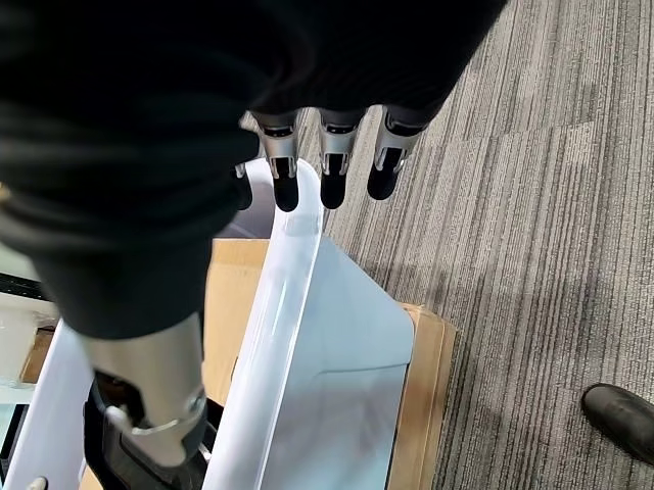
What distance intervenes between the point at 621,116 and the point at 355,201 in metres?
0.48

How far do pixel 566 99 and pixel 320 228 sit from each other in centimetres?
65.4

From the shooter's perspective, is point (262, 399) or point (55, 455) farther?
point (55, 455)

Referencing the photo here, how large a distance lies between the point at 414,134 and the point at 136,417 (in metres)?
0.13

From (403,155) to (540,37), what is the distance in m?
0.75

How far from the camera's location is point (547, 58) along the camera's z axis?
0.61m

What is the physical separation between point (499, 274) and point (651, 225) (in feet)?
0.68

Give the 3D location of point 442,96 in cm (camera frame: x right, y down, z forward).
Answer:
(3.3, -4.1, 8.1)

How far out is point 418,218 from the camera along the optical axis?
651 millimetres

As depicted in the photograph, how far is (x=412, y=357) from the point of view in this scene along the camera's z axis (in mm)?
393

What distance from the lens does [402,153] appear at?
14.3 cm

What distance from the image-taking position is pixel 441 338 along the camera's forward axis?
480 millimetres

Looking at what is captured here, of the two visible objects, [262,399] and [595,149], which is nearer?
[262,399]

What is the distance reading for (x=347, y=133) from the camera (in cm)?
14.3

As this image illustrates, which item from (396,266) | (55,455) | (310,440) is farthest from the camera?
(396,266)

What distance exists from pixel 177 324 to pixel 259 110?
64 millimetres

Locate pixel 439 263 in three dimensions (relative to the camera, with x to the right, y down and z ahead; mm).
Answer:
(238, 6, 597)

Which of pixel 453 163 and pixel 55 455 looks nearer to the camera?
pixel 55 455

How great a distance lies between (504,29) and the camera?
679mm

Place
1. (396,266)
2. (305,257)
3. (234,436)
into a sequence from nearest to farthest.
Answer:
(234,436) < (305,257) < (396,266)

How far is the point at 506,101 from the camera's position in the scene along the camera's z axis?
2.066 feet

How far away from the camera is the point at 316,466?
0.22 metres

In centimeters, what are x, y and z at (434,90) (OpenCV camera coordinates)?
(2.9, -4.0, 7.7)
